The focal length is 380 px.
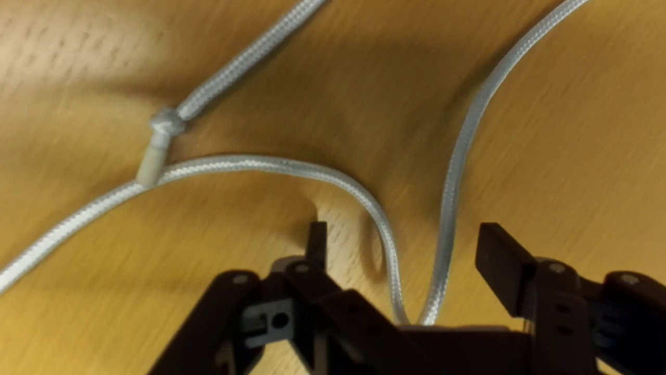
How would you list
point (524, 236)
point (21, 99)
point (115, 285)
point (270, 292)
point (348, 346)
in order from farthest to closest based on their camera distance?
point (524, 236) → point (115, 285) → point (21, 99) → point (270, 292) → point (348, 346)

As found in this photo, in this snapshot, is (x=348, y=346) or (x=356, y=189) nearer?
(x=348, y=346)

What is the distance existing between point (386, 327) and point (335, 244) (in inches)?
3.67

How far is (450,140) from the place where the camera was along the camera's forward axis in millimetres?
179

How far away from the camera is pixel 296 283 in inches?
4.45

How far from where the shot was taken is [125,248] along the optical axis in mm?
157

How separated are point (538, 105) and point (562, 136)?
0.075 ft

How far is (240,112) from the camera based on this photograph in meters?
0.155

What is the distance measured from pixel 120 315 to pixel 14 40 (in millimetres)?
112

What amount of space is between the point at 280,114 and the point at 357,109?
33 mm

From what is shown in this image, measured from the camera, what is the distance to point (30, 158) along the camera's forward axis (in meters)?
0.141

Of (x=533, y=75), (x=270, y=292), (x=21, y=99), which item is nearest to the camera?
(x=270, y=292)

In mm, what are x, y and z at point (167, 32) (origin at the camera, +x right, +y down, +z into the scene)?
(-62, -58, 142)

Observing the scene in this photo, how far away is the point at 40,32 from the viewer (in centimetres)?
13.2

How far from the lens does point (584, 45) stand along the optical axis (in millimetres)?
185

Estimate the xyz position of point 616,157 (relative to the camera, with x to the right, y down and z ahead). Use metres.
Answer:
(0.151, -0.017, 0.204)

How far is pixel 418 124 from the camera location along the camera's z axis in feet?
0.569

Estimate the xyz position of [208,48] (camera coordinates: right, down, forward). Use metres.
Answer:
(-0.048, -0.054, 0.146)

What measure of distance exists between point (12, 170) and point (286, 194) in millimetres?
102

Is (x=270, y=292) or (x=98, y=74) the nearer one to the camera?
(x=270, y=292)

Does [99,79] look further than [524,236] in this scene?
No

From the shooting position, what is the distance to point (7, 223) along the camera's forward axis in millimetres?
145

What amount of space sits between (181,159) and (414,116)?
0.332 ft
